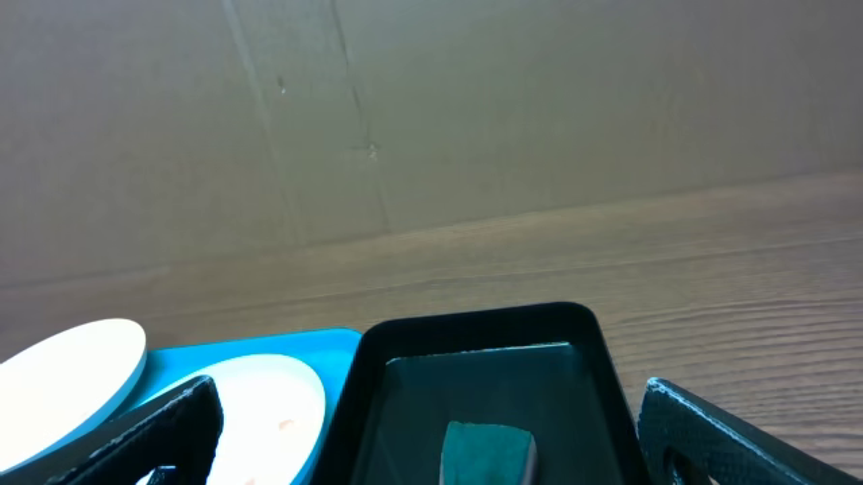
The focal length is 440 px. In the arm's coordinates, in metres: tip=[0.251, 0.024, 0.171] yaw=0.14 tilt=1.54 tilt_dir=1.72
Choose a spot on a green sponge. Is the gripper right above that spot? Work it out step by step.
Green sponge: at (490, 450)
Spot straight below the gripper: below the picture
Error right in the picture ≈ 0.005 m
Error up in the picture ≈ 0.105 m
Picture right, in the arm's axes = (cos(yaw), sin(yaw)) = (cos(0.14), sin(0.14)) = (0.990, 0.140)
Picture up, in the arm's axes = (-sin(yaw), cos(yaw)) = (-0.140, 0.990)
Move = error right * picture right + error up * picture up = 0.005 * (0.990, 0.140) + 0.105 * (-0.140, 0.990) = (-0.010, 0.105) m
Goal = tip + move = (0.251, 0.024) + (-0.010, 0.105) = (0.241, 0.129) m
Distance to move = sqrt((-0.010)^2 + 0.105^2) = 0.105 m
Lined up (within 0.02 m)? 0.105 >= 0.02, so no
